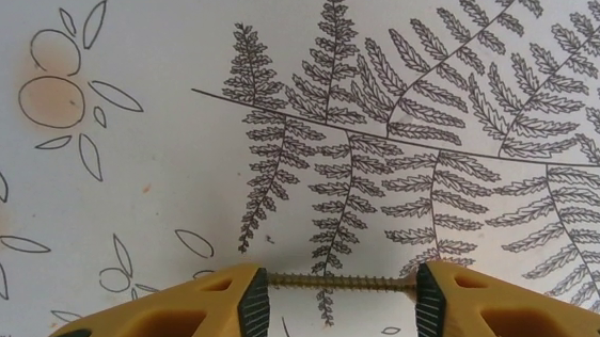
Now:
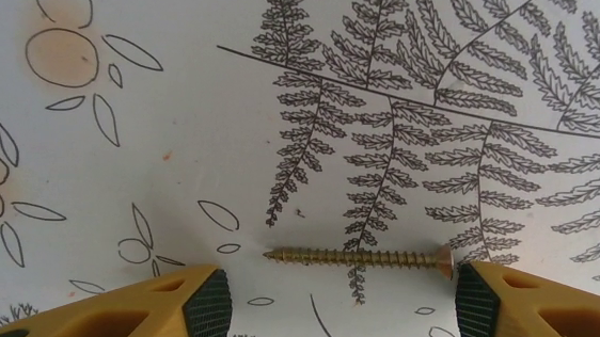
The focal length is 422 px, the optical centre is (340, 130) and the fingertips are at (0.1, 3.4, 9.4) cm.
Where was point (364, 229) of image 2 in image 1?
[330, 253]
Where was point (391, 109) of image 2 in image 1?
[348, 141]
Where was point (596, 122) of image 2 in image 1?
[532, 148]
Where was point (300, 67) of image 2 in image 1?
[266, 106]
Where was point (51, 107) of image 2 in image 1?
[40, 146]
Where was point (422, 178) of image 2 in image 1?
[380, 204]
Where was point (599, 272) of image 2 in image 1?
[550, 288]
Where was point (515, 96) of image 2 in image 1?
[458, 127]
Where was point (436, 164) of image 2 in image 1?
[392, 191]
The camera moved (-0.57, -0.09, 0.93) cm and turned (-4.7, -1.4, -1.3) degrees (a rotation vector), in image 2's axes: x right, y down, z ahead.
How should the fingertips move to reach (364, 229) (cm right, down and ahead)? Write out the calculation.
Match in image 1: (330, 253)
Lens distortion: small
With the camera's turn undone = (330, 253) rotated by (4.7, 1.4, 1.3) degrees = (338, 216)
Disparity in x = 338 − 364 = -26 px
Pixels from centre = 338 − 340 = -2 px
Depth = (focal length × move right − pixels from centre × move ahead) / disparity = (422 × (-0.57) − (-2) × 0.93) / (-26) = (-240.54 − (-1.86)) / (-26) = -238.68 / (-26) = 9.2 cm
Right of the camera = (x − centre x) × depth / focal length = (364 − 340) × 9.2 / 422 = 0.5 cm
Down from the camera = (y − centre y) × depth / focal length = (229 − 130) × 9.2 / 422 = 2.2 cm
From the fingertips = (right, down, depth) − fingertips = (0.5, 2.2, 9.2) − (0.1, 3.4, 9.4) = (0.4, -1.2, -0.2) cm
Between the fingers? maybe
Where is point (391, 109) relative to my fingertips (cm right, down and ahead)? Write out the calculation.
Match in image 1: (348, 141)
Lens distortion: small
With the camera's turn undone = (348, 141) rotated by (4.7, 1.4, 1.3) degrees = (358, 107)
Disparity in x = 358 − 391 = -33 px
Pixels from centre = 358 − 340 = 18 px
Depth = (focal length × move right − pixels from centre × move ahead) / disparity = (422 × (-0.57) − 18 × 0.93) / (-33) = (-240.54 − 16.74) / (-33) = -257.28 / (-33) = 7.8 cm
Right of the camera = (x − centre x) × depth / focal length = (391 − 340) × 7.8 / 422 = 0.9 cm
Down from the camera = (y − centre y) × depth / focal length = (109 − 130) × 7.8 / 422 = -0.4 cm
From the fingertips = (right, down, depth) − fingertips = (0.9, -0.4, 7.8) − (0.1, 3.4, 9.4) = (0.8, -3.8, -1.6) cm
Between the fingers? no
